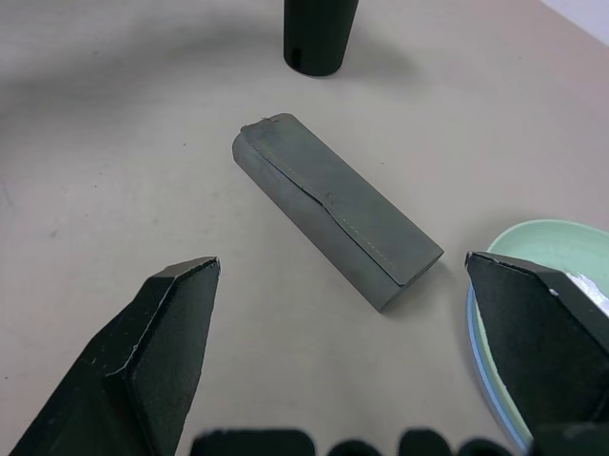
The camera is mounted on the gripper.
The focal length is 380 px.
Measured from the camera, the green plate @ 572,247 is 27 cm away.
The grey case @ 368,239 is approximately 5 cm in width.
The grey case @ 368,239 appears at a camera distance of 22 cm.
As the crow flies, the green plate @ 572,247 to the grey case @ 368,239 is 16 cm.
